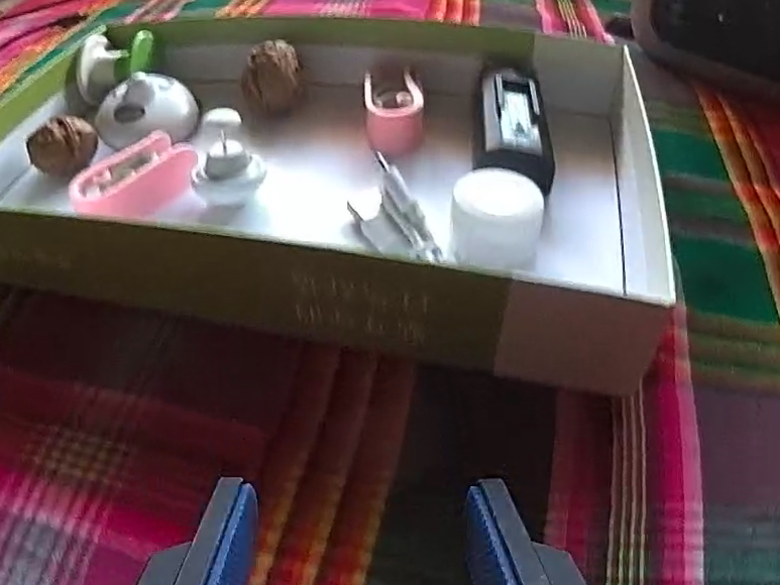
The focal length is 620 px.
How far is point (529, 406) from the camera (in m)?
0.150
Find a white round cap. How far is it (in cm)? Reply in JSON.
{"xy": [496, 216], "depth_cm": 16.6}
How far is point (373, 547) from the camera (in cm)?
12.9
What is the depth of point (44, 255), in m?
0.163
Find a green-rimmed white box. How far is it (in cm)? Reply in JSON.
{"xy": [284, 261], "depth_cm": 14.2}
